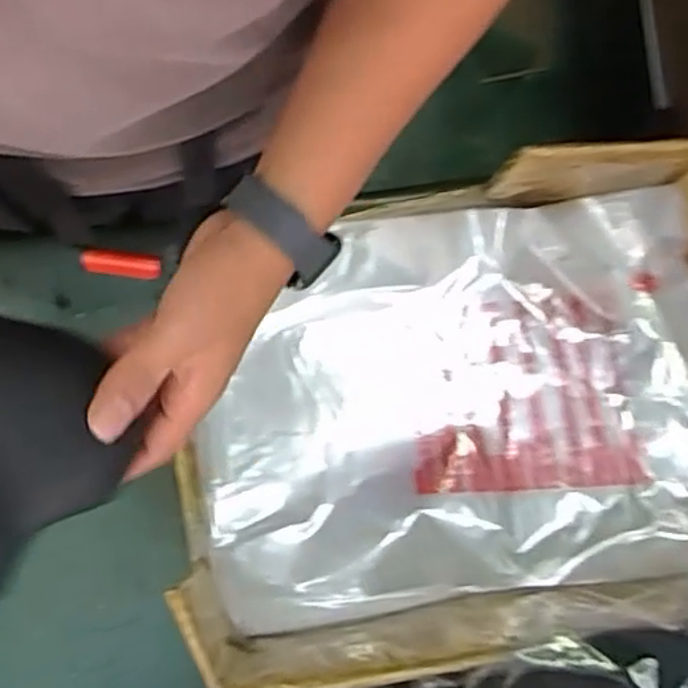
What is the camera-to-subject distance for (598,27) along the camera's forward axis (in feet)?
4.628

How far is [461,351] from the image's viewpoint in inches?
26.08

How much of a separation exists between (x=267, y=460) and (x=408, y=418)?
0.399ft

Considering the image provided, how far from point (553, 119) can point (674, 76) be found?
17.91 inches

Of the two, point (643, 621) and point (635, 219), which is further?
point (635, 219)

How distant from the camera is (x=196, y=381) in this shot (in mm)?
410

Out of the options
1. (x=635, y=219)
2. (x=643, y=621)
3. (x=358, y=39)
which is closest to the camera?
(x=358, y=39)

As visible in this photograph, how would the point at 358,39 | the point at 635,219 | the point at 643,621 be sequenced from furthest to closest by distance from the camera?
the point at 635,219
the point at 643,621
the point at 358,39

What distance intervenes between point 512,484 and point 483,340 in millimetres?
118

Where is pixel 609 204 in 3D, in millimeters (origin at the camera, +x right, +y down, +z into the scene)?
(205, -110, 618)

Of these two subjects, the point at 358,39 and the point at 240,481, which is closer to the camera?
the point at 358,39

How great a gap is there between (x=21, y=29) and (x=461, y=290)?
44.5 cm

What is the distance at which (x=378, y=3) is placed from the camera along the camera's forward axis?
14.67 inches

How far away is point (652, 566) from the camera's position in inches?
23.97

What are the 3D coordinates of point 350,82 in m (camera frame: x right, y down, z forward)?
(0.003, -0.129, 0.375)

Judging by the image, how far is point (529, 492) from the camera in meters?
0.634

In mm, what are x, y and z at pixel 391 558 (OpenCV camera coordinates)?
(35, 164, 622)

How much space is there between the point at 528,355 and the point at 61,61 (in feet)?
1.498

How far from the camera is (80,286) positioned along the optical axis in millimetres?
708

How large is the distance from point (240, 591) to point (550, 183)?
0.389 meters

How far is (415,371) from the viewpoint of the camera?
0.661 m

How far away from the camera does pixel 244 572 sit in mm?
607
